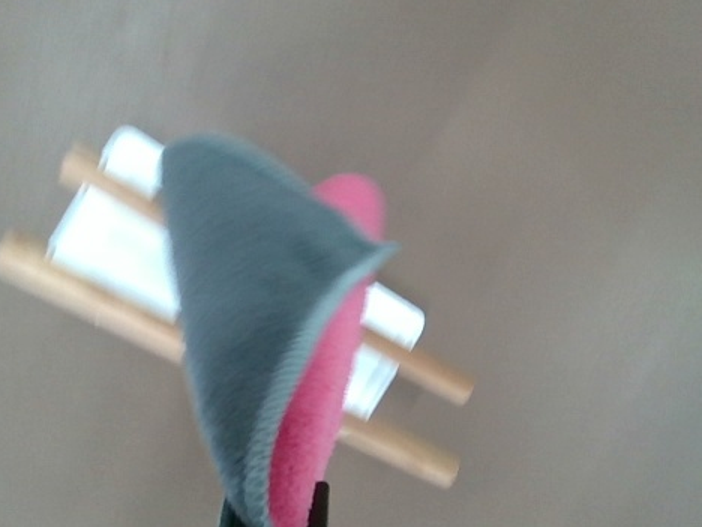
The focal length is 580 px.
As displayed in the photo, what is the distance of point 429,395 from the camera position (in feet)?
1.410

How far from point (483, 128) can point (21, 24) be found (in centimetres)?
29.4

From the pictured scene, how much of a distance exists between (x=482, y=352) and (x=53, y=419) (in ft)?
0.985

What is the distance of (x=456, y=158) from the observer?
0.411 meters

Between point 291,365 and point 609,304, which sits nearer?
point 291,365

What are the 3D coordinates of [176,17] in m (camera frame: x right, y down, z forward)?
(-0.104, -0.146, 0.349)

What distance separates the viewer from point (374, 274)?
1.328 ft

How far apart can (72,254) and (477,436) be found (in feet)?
1.040

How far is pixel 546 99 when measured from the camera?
0.424 meters

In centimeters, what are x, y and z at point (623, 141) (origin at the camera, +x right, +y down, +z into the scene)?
(20.5, -9.1, 44.7)

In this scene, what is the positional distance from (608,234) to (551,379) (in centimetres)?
12.0

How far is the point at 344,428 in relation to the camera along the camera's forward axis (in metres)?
0.378

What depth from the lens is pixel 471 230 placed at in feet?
1.384

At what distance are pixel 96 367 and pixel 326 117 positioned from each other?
0.217 metres

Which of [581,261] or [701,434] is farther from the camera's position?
[701,434]

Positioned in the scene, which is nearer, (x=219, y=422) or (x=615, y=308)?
(x=219, y=422)

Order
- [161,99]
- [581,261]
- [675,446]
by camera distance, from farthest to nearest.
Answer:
[675,446] → [581,261] → [161,99]

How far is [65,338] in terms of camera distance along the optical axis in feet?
1.161

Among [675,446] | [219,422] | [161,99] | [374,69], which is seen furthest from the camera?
[675,446]

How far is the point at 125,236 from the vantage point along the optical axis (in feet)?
1.162

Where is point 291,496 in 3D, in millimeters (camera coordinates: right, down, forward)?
(-14, 54, 131)

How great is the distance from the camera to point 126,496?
1.234 feet

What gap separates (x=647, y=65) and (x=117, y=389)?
0.442 meters
